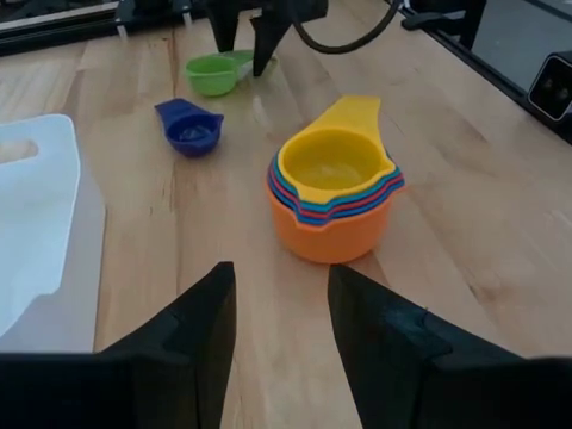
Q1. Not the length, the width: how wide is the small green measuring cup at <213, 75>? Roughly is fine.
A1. 8 centimetres.

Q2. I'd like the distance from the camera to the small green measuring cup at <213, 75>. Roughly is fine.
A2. 42 centimetres.

